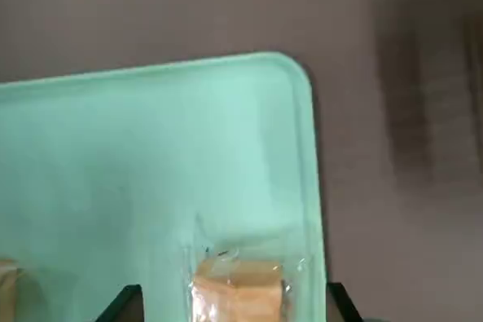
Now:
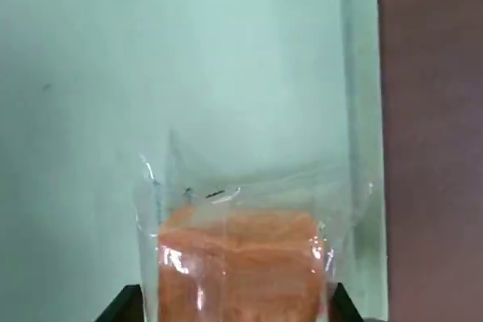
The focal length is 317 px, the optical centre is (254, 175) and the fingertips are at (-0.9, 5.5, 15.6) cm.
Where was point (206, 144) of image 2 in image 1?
[218, 222]
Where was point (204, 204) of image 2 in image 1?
[217, 260]
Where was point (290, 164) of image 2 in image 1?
[268, 232]
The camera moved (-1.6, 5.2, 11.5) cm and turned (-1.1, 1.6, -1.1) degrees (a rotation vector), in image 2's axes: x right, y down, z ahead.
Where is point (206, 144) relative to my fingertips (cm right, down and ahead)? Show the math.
In image 1: (218, 222)
Lens distortion: small
Without the rotation = (218, 222) rotated by (1.1, -1.6, 1.1) degrees = (208, 215)
Parallax in y = 215 - 144 = 71 px
Pixels from centre = 215 - 175 = 40 px
Depth = (focal length * move down - pixels from centre * move ahead) / parallax = (317 * 5.2 - 40 * 11.5) / 71 = (1648.4 - 460) / 71 = 1188.4 / 71 = 16.7 cm
Right of the camera = (x - centre x) * depth / focal length = (206 - 254) * 16.7 / 317 = -2.5 cm
Down from the camera = (y - centre y) * depth / focal length = (144 - 175) * 16.7 / 317 = -1.6 cm
Offset = (right, down, depth) - fingertips = (-2.5, -1.6, 16.7) - (-0.9, 5.5, 15.6) = (-1.6, -7.1, 1.1) cm
Is that point where the fingertips would close? no
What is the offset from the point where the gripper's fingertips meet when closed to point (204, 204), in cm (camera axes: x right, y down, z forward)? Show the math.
In image 1: (217, 260)
Lens distortion: small
Without the rotation = (217, 260) rotated by (1.1, -1.6, 1.1) degrees = (207, 253)
Parallax in y = 253 - 204 = 49 px
Pixels from centre = 253 - 175 = 78 px
Depth = (focal length * move down - pixels from centre * move ahead) / parallax = (317 * 5.2 - 78 * 11.5) / 49 = (1648.4 - 897) / 49 = 751.4 / 49 = 15.3 cm
Right of the camera = (x - centre x) * depth / focal length = (204 - 254) * 15.3 / 317 = -2.4 cm
Down from the camera = (y - centre y) * depth / focal length = (204 - 175) * 15.3 / 317 = 1.4 cm
Offset = (right, down, depth) - fingertips = (-2.4, 1.4, 15.3) - (-0.9, 5.5, 15.6) = (-1.5, -4.1, -0.3) cm
Is that point where the fingertips would close? no
